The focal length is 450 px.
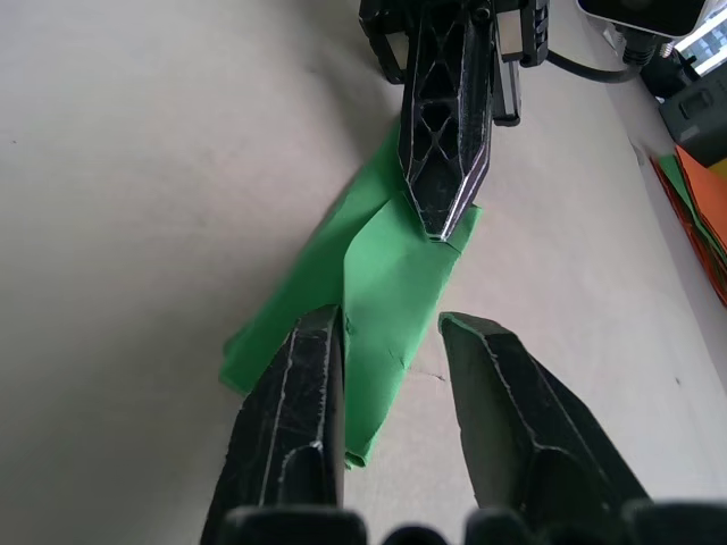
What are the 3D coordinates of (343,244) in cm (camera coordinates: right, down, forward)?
(-0.6, -0.7, 13.5)

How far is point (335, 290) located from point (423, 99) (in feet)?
0.223

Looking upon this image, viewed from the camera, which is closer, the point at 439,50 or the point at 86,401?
the point at 86,401

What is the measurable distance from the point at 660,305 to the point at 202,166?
0.316 metres

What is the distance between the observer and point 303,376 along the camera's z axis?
0.069 m

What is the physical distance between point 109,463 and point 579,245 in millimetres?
249

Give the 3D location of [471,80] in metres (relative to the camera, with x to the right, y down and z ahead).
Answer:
(0.035, -0.061, 0.142)

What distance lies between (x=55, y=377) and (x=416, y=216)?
11.0 centimetres

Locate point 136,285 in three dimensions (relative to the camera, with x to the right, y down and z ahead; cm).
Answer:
(-5.1, 0.4, 9.9)

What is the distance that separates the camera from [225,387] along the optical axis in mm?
100

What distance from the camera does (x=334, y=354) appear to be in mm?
75

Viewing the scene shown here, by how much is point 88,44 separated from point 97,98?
0.058ft

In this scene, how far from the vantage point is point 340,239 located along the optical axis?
0.135 meters

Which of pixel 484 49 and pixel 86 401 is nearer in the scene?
pixel 86 401

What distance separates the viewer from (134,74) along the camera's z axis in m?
0.121

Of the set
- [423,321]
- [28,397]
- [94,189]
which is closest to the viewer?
[28,397]

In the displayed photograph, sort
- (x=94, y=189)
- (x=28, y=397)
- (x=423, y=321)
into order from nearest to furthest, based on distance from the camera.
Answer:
(x=28, y=397) < (x=94, y=189) < (x=423, y=321)

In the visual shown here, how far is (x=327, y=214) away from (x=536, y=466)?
10.0cm

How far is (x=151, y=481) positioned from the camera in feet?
0.278

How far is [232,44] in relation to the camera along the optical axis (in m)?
0.150

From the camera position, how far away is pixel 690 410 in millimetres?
255

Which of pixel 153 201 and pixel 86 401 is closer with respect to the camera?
pixel 86 401

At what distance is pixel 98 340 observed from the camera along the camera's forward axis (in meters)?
0.090
